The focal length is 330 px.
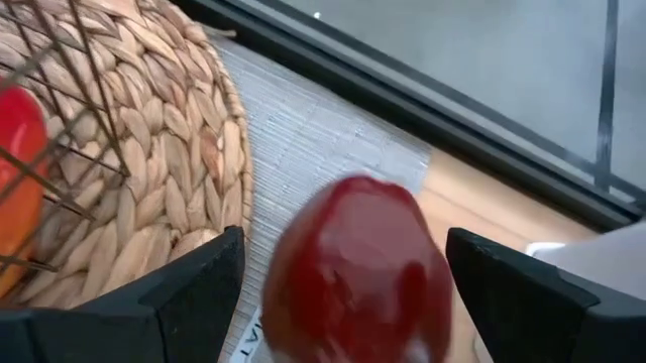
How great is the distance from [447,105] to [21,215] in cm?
23.8

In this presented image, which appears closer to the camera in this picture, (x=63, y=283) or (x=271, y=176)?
(x=63, y=283)

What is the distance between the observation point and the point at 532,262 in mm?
78

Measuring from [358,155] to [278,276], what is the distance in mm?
108

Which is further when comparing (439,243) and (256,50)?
(256,50)

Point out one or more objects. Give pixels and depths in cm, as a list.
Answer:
- dark red fruit [358, 272]: 11.6 cm

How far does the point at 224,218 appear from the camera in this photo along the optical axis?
6.72 inches

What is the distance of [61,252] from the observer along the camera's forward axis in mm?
150

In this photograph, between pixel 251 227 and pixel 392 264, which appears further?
pixel 251 227

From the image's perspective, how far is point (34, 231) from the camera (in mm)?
136

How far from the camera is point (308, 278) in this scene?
0.386 feet

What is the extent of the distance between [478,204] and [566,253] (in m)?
0.072

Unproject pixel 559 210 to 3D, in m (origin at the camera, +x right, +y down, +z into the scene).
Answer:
(0.166, 0.018, 0.225)

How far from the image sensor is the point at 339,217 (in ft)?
0.429

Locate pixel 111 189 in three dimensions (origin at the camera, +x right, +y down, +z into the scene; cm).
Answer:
(-10.7, 0.3, 16.6)

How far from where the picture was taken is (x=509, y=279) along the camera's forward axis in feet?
0.253

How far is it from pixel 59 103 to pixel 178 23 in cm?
8.8

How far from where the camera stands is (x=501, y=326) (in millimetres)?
81
